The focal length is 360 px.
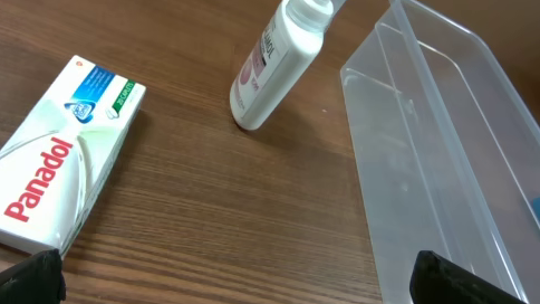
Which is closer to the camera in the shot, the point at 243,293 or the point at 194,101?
the point at 243,293

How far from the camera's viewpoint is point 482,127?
0.37 meters

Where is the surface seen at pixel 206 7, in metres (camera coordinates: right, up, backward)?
(-0.066, 0.152, -0.370)

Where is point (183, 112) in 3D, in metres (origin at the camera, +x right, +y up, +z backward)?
(-0.068, 0.031, -0.279)

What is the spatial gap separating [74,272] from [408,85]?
0.27 metres

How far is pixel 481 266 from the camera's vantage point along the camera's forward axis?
21.7cm

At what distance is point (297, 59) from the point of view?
23.8 centimetres

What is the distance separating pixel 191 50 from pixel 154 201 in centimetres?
15.5

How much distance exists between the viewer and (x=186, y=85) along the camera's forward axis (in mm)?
296

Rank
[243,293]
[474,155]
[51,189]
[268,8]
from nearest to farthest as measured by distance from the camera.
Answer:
1. [51,189]
2. [243,293]
3. [474,155]
4. [268,8]

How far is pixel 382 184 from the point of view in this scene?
30.8 cm

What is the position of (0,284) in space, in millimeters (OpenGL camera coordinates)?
(-54, -27, -69)

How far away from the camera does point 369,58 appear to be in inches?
14.71

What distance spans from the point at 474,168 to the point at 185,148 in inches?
11.02

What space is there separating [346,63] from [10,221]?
1.167 ft

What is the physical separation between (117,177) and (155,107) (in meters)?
0.07

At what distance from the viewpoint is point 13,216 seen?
0.16 metres

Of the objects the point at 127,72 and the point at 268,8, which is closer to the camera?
the point at 127,72

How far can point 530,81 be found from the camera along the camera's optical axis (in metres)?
0.76

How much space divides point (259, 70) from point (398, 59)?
5.53 inches

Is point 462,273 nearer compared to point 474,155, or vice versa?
point 462,273

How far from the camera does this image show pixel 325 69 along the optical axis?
0.41 meters

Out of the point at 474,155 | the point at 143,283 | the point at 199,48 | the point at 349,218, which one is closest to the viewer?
the point at 143,283
